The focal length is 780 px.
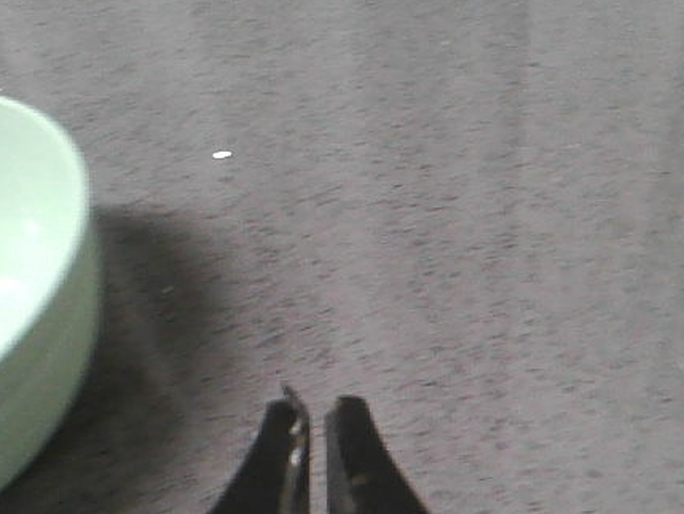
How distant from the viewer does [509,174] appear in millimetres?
390

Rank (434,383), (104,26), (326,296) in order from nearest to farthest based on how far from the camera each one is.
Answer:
(434,383)
(326,296)
(104,26)

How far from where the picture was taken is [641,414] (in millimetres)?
288

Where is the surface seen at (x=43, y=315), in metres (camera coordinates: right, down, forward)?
(-0.086, 0.017, 0.224)

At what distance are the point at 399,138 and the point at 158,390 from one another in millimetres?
191

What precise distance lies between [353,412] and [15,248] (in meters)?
0.273

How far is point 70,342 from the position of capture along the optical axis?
24.9cm

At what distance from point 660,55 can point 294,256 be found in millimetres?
248

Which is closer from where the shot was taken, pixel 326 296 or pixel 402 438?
pixel 402 438

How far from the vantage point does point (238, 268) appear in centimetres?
36.3

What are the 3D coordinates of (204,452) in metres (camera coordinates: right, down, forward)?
(-0.052, 0.073, 0.293)

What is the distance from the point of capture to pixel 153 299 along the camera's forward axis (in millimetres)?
353

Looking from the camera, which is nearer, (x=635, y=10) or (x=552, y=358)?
(x=552, y=358)

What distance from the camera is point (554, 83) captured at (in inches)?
17.44

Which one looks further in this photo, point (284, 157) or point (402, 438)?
point (284, 157)

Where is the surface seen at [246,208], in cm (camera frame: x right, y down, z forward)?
(-4.9, -2.5, 39.3)

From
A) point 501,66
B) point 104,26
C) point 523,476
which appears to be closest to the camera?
point 523,476

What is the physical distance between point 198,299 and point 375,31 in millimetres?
244

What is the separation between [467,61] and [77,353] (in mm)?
305

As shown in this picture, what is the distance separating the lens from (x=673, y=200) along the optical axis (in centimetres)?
36.6

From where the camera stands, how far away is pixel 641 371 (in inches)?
11.86

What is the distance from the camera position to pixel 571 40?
0.473 metres

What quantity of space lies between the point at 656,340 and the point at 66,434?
9.15 inches
